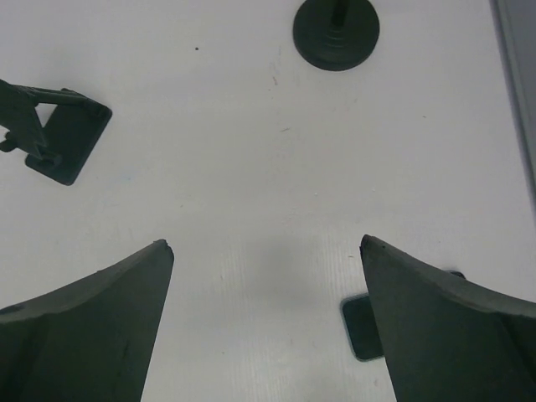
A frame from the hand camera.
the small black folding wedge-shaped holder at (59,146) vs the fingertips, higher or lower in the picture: higher
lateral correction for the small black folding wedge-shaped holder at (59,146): left
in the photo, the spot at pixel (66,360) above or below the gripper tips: below
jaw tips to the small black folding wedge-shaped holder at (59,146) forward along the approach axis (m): 0.240
